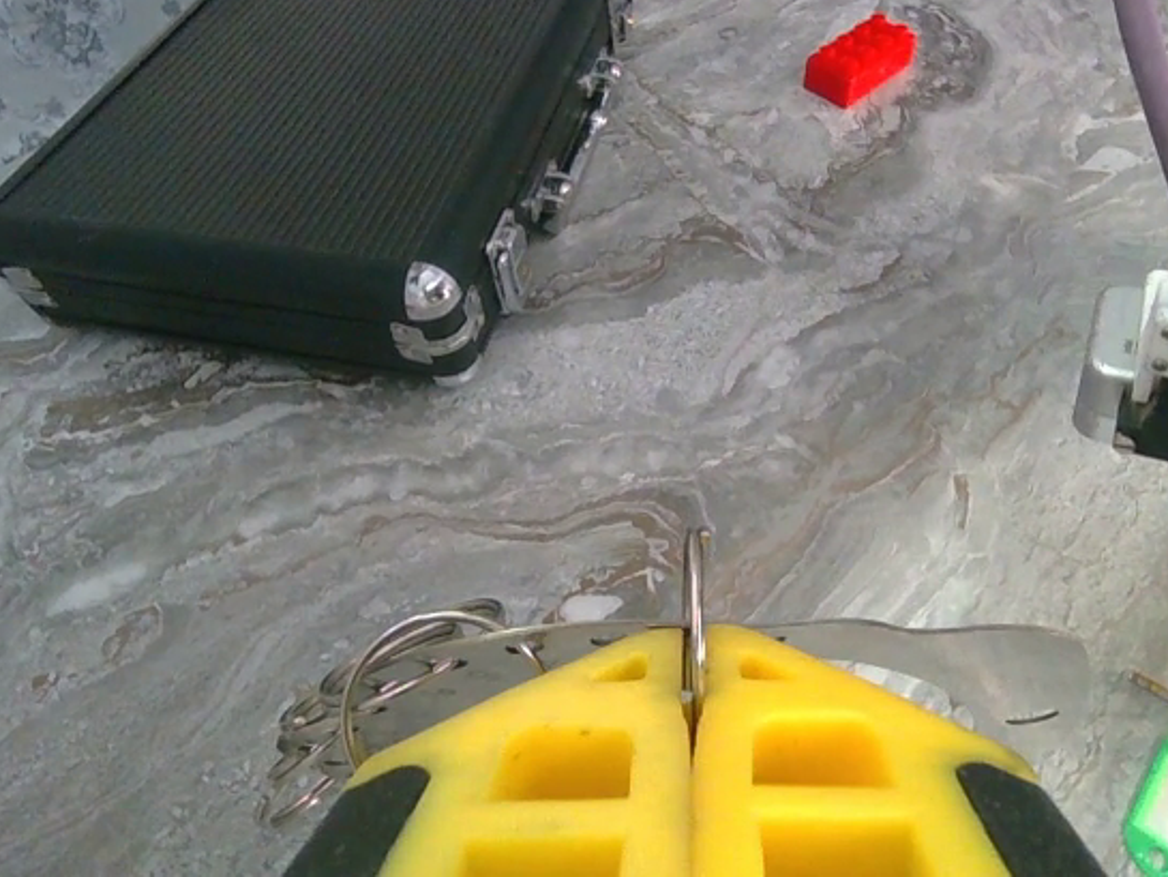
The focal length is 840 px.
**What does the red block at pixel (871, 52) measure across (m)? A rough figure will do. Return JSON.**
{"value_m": 0.03}

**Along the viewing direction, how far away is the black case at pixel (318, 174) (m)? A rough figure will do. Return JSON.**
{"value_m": 0.34}

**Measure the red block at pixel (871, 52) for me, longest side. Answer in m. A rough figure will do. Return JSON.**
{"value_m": 0.07}

